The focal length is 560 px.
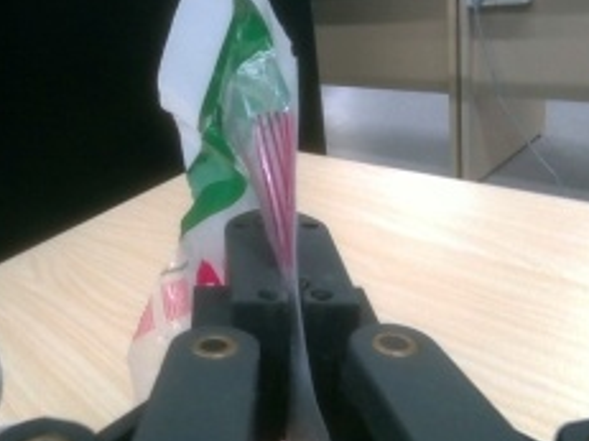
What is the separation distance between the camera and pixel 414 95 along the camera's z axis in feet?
6.759

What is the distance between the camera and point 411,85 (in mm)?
1855

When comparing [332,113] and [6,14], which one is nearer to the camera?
[6,14]

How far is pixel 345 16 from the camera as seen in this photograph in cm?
187.4

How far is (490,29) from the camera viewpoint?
1638mm

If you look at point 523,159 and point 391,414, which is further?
point 523,159

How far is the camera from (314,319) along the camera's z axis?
0.264 ft

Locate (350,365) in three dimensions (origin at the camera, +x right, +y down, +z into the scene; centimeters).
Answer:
(0.7, 1.8, 7.2)

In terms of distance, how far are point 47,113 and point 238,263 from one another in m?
1.039

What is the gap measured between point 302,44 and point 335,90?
82.3 centimetres

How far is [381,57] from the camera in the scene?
187.0cm

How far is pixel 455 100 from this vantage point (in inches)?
69.52

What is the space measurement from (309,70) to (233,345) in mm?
1429

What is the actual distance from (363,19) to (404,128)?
48.0cm

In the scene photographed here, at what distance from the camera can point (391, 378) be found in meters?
0.066

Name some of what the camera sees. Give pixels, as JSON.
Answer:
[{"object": "film", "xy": [258, 151]}]

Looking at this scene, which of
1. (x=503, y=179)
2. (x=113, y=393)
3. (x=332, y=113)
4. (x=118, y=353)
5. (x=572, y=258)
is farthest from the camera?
(x=332, y=113)

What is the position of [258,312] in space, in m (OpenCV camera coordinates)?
(-0.005, 0.013, 0.079)
